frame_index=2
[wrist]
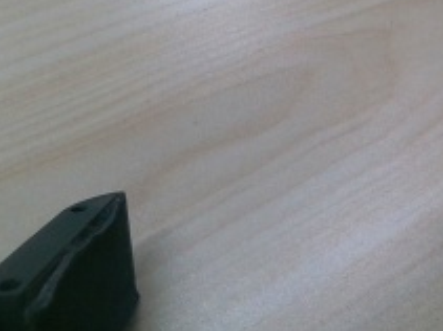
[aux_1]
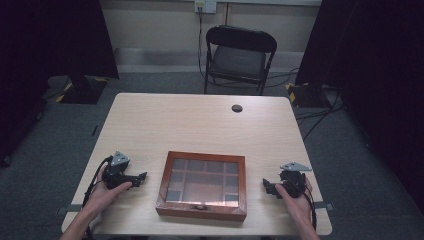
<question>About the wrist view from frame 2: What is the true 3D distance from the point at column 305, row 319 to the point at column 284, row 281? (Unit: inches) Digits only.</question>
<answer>0.4</answer>
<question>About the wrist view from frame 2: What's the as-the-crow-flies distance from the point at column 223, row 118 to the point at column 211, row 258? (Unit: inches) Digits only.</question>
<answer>1.6</answer>
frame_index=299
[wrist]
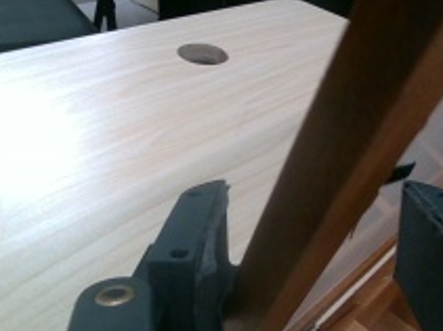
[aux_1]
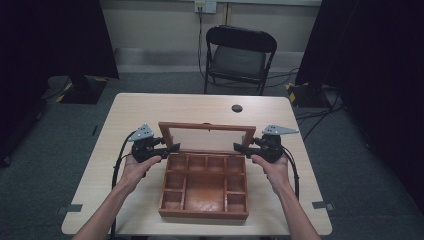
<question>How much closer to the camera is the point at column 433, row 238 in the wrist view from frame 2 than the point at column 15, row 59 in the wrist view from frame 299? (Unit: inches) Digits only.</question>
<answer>11.8</answer>
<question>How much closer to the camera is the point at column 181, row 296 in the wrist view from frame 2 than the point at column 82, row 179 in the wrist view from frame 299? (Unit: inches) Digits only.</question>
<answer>7.4</answer>
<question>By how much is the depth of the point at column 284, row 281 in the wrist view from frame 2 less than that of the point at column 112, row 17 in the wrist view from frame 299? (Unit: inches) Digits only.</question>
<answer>38.8</answer>
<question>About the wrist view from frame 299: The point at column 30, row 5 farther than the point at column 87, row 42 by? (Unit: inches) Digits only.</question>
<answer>26.2</answer>
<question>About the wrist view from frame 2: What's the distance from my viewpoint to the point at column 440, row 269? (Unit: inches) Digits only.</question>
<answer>4.0</answer>
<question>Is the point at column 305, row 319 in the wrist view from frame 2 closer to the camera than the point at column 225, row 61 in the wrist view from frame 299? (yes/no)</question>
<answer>yes</answer>
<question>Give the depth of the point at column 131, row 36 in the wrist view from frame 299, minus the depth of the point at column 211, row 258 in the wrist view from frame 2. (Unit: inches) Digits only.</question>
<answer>14.3</answer>
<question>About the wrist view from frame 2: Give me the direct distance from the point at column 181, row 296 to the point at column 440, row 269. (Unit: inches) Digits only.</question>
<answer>2.4</answer>
